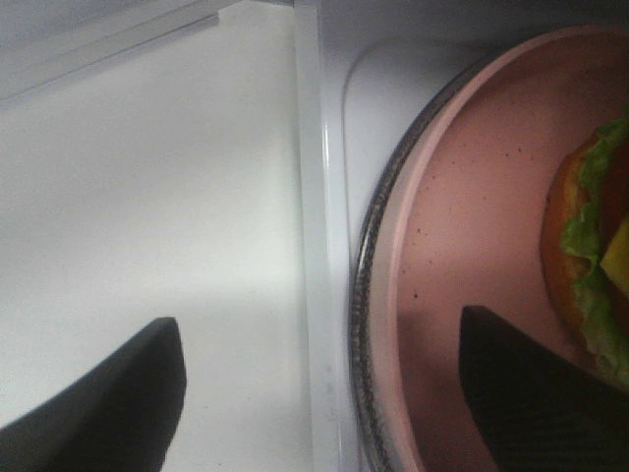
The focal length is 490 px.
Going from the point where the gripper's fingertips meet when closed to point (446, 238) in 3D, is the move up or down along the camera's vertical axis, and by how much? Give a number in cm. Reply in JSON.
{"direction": "up", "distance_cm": 2.4}

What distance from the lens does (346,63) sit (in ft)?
0.611

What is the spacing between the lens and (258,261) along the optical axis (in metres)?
0.219

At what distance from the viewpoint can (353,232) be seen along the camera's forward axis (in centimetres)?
18.1

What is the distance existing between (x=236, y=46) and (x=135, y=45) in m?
0.043

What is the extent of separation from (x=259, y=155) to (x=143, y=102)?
0.053m

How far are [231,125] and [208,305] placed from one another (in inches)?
3.13

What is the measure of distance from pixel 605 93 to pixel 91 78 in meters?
0.212

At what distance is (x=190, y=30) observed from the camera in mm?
216

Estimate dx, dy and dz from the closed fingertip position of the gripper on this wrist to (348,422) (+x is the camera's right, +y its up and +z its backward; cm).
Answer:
(1.2, -4.1, -5.5)

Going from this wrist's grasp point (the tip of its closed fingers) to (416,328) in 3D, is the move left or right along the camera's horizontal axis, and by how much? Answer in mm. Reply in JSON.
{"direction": "right", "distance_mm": 35}

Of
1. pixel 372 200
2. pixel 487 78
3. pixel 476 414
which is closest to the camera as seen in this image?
pixel 476 414

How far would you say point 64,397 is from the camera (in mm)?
82

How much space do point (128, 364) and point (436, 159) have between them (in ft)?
0.425

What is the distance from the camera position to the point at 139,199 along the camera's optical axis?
0.204 metres

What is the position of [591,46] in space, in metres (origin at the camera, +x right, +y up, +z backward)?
(0.104, 0.064, -0.187)

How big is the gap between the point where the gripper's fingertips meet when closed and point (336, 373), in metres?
0.061

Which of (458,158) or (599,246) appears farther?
(458,158)

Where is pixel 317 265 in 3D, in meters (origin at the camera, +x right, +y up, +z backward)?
(0.001, -0.018, -0.189)

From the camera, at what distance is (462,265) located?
0.184 meters

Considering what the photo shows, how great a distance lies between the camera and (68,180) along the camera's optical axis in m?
0.196

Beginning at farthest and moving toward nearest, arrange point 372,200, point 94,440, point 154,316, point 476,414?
1. point 154,316
2. point 372,200
3. point 476,414
4. point 94,440

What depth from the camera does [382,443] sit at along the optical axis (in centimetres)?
17.0

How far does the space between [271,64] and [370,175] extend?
7.9cm

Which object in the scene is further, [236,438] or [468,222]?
[236,438]

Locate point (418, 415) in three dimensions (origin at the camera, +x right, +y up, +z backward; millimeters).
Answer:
(36, -69, -172)
